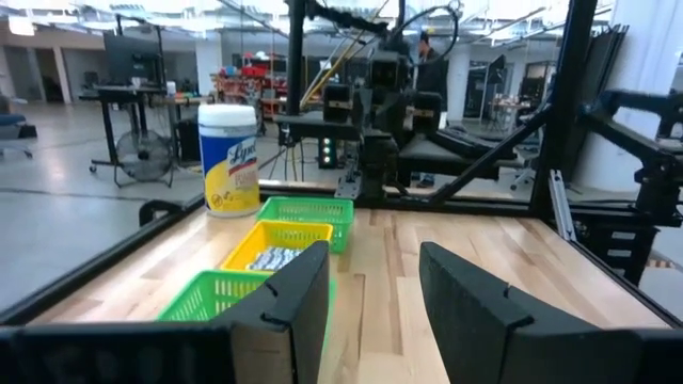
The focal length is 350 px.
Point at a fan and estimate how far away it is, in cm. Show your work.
Pixel: (143, 148)
Opposite edges: (117, 156), (171, 156)
Apparent size = 171 − 117 = 54 px
Real size ≈ 56.0 cm
Depth = focal length × real size ÷ apparent size = 350 × 56.0 ÷ 54 = 363.0 cm
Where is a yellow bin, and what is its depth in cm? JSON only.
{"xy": [271, 234], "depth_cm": 58.3}
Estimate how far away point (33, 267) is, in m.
2.08
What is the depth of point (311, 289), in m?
0.07
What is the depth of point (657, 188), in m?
0.77
